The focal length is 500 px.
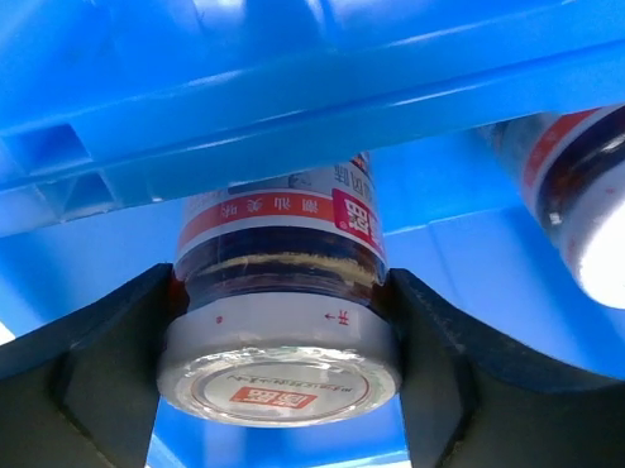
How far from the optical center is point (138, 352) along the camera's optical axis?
113 millimetres

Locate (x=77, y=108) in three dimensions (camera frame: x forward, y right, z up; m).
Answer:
(0.083, -0.040, 0.022)

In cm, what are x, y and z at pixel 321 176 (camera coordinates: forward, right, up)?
(12.4, 0.2, 1.4)

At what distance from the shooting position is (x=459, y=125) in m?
0.091

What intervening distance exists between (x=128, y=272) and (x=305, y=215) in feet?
0.232

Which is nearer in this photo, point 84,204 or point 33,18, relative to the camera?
point 84,204

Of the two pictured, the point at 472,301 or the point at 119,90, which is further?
the point at 472,301

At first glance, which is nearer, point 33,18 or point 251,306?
point 251,306

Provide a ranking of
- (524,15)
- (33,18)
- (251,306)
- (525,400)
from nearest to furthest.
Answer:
(525,400) → (524,15) → (251,306) → (33,18)

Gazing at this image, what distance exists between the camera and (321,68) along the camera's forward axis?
82mm

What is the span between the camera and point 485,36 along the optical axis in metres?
0.080

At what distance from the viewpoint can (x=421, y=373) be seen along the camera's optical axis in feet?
0.352

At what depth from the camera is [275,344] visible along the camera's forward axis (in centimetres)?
10.1

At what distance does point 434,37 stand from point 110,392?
3.50 inches

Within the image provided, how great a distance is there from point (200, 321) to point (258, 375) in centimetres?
1.7

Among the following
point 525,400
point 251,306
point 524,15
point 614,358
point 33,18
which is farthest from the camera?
point 614,358

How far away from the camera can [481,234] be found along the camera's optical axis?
0.246 m

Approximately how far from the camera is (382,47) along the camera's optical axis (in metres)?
0.080

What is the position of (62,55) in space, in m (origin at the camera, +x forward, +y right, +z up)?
(0.107, -0.055, 0.040)

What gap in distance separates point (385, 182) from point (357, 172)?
103 mm

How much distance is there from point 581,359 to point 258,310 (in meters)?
0.148

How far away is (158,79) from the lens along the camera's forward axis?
86 mm

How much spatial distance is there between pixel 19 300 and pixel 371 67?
0.303ft
